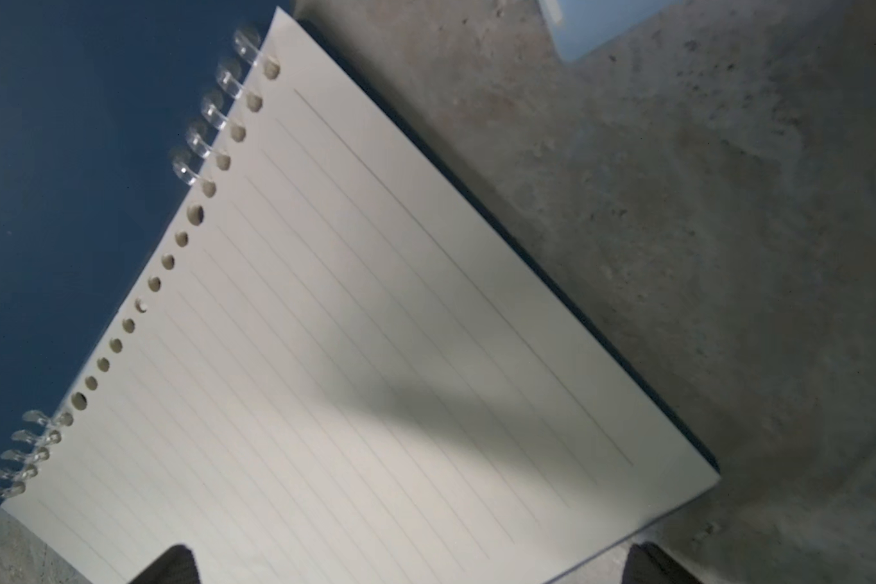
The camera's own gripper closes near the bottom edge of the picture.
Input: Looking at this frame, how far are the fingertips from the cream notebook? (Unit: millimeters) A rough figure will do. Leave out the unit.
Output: 46
